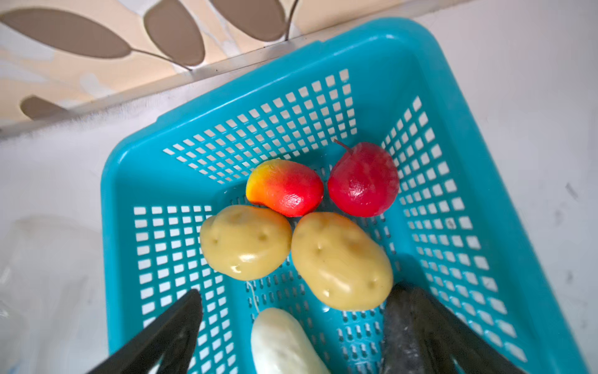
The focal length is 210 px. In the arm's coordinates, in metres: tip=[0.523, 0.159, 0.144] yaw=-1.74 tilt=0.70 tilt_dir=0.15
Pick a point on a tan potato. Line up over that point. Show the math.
Tan potato: pixel (341, 262)
Spot straight below the gripper: (329, 268)
Error right in the picture ~ 0.011 m
Error up in the picture ~ 0.004 m
Picture right, in the arm's axes = (cos(yaw), sin(yaw)) = (cos(-1.74), sin(-1.74)) = (-0.168, -0.986)
Picture up, in the arm's axes = (-sin(yaw), cos(yaw)) = (0.986, -0.168)
Move = error right * picture right + error up * picture up = 0.011 * (-0.168, -0.986) + 0.004 * (0.986, -0.168) = (0.002, -0.012) m
New position = tip + move = (0.523, 0.159) + (0.002, -0.012) = (0.525, 0.147) m
Length of the move = sqrt(0.002**2 + (-0.012)**2) = 0.012 m
Lined up before the move (within 0.02 m)? 0.012 < 0.02, so yes
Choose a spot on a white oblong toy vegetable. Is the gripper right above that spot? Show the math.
White oblong toy vegetable: pixel (283, 352)
Spot straight below the gripper: (329, 268)
Error right in the picture ~ -0.041 m
Error up in the picture ~ -0.066 m
Picture right, in the arm's axes = (cos(yaw), sin(yaw)) = (cos(-1.74), sin(-1.74)) = (-0.168, -0.986)
Picture up, in the arm's axes = (-sin(yaw), cos(yaw)) = (0.986, -0.168)
Move = error right * picture right + error up * picture up = -0.041 * (-0.168, -0.986) + (-0.066) * (0.986, -0.168) = (-0.058, 0.052) m
New position = tip + move = (0.523, 0.159) + (-0.058, 0.052) = (0.465, 0.211) m
Length of the move = sqrt((-0.058)**2 + 0.052**2) = 0.078 m
Lined up (within 0.02 m)? 0.078 >= 0.02, so no
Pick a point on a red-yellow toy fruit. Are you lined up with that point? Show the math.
Red-yellow toy fruit: pixel (285, 186)
Spot straight below the gripper: (329, 268)
Error right in the picture ~ -0.038 m
Error up in the picture ~ 0.064 m
Picture right, in the arm's axes = (cos(yaw), sin(yaw)) = (cos(-1.74), sin(-1.74)) = (-0.168, -0.986)
Picture up, in the arm's axes = (-sin(yaw), cos(yaw)) = (0.986, -0.168)
Move = error right * picture right + error up * picture up = -0.038 * (-0.168, -0.986) + 0.064 * (0.986, -0.168) = (0.069, 0.027) m
New position = tip + move = (0.523, 0.159) + (0.069, 0.027) = (0.592, 0.186) m
Length of the move = sqrt(0.069**2 + 0.027**2) = 0.074 m
Lined up (within 0.02 m)? 0.074 >= 0.02, so no
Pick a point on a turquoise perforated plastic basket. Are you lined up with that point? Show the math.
Turquoise perforated plastic basket: pixel (368, 86)
Spot straight below the gripper: (329, 268)
Error right in the picture ~ 0.038 m
Error up in the picture ~ 0.129 m
Picture right, in the arm's axes = (cos(yaw), sin(yaw)) = (cos(-1.74), sin(-1.74)) = (-0.168, -0.986)
Picture up, in the arm's axes = (-sin(yaw), cos(yaw)) = (0.986, -0.168)
Move = error right * picture right + error up * picture up = 0.038 * (-0.168, -0.986) + 0.129 * (0.986, -0.168) = (0.121, -0.059) m
New position = tip + move = (0.523, 0.159) + (0.121, -0.059) = (0.644, 0.100) m
Length of the move = sqrt(0.121**2 + (-0.059)**2) = 0.135 m
Lined up (within 0.02 m)? 0.135 >= 0.02, so no
